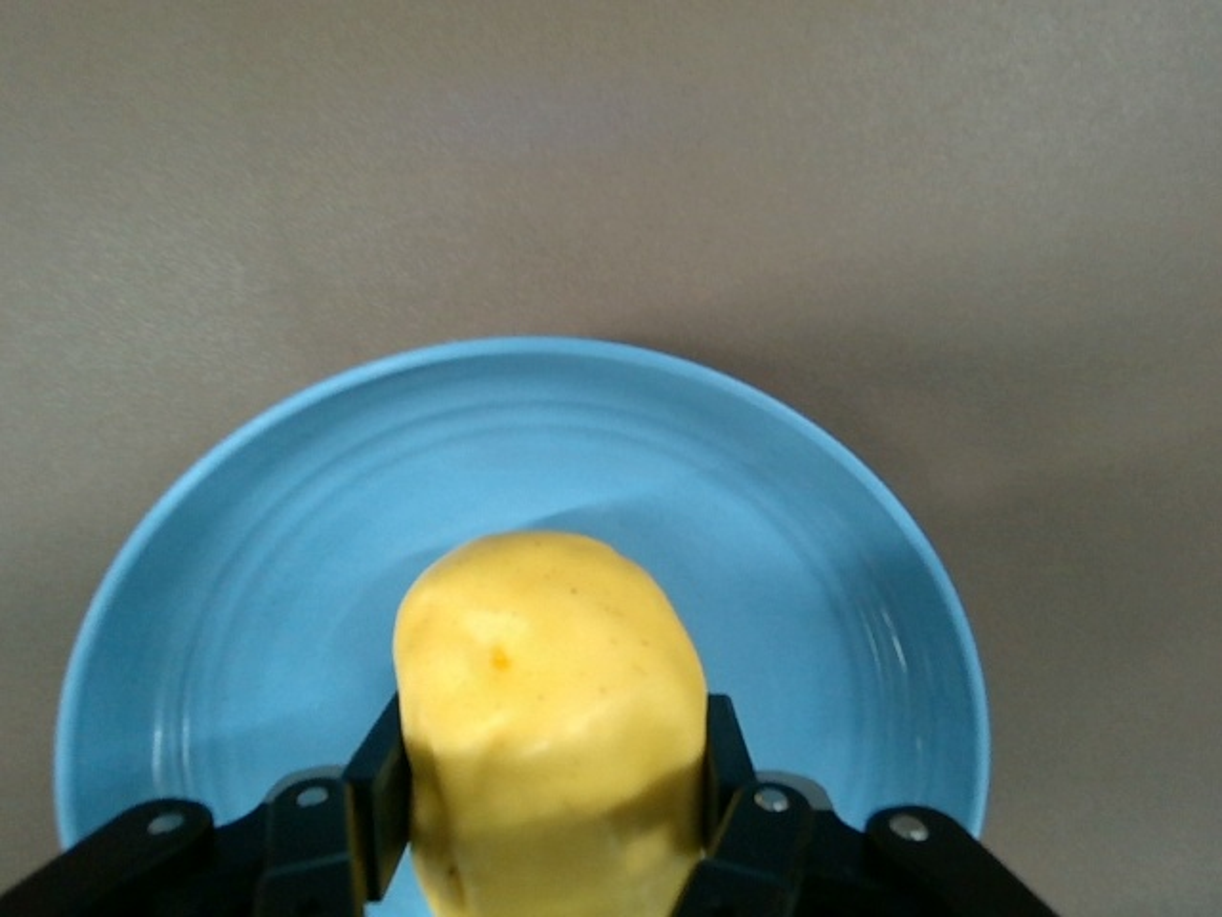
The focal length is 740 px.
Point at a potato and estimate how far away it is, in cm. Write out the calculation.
Pixel: (548, 717)
Opposite edges: (401, 724), (705, 724)
Apparent span = 705 − 401 = 304 px
Actual span ≈ 5.6 cm
Depth = focal length × actual span / apparent span = 740 × 5.6 / 304 = 13.6 cm
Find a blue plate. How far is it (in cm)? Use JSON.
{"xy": [289, 574], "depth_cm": 16.6}
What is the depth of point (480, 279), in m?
0.16
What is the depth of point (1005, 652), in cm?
18.3
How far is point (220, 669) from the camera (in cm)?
16.7
